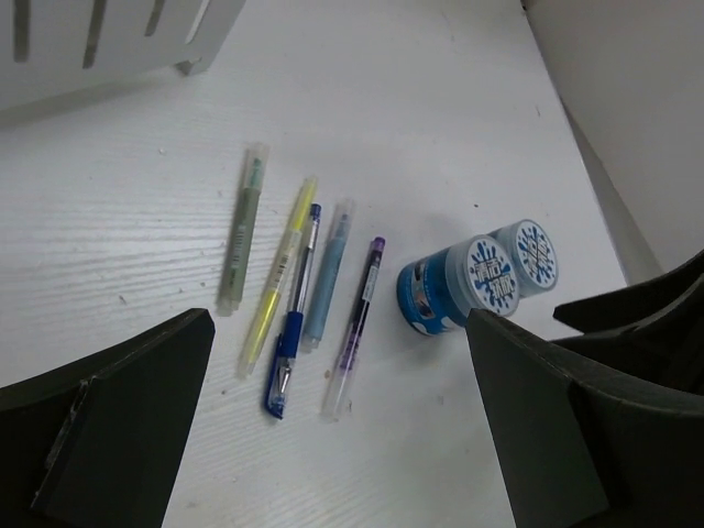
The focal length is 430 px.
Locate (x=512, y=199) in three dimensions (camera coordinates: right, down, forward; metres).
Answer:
(0.184, -0.083, 0.503)

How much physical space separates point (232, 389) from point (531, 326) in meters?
0.328

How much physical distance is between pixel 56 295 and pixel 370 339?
19.3 centimetres

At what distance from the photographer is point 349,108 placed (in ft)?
1.221

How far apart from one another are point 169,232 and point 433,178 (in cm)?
26.1

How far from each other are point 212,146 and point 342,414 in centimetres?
19.3

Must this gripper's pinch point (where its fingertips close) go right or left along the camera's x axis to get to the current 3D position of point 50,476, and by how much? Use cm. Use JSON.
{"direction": "left", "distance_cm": 4.6}

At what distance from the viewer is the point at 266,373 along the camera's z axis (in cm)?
25.7

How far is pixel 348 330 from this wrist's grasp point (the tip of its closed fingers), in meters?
0.157

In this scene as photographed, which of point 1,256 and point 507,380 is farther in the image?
point 1,256

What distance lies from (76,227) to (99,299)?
0.039m

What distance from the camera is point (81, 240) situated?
216mm

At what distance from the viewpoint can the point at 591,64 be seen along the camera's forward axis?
71.7cm

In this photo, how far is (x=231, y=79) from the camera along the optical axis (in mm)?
303

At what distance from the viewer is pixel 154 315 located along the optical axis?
0.227 metres

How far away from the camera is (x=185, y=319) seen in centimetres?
13.1

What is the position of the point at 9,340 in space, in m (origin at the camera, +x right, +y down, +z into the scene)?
(-0.152, 0.031, 0.188)

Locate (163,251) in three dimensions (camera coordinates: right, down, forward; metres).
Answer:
(-0.107, -0.011, 0.240)

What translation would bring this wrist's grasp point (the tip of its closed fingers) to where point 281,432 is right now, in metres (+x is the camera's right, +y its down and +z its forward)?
(-0.037, 0.079, 0.102)

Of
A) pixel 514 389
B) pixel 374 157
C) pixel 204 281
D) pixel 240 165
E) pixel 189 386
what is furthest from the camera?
pixel 374 157

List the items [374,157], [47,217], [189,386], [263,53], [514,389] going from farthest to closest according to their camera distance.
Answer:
[374,157]
[263,53]
[47,217]
[189,386]
[514,389]

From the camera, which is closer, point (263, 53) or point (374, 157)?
point (263, 53)

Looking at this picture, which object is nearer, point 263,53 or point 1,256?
point 1,256

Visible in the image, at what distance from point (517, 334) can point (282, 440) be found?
7.14 inches

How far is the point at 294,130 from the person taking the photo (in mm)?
326

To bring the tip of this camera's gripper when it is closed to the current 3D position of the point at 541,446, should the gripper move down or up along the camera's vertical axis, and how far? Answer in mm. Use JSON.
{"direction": "down", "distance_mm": 22}

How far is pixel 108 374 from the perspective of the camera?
3.50 inches
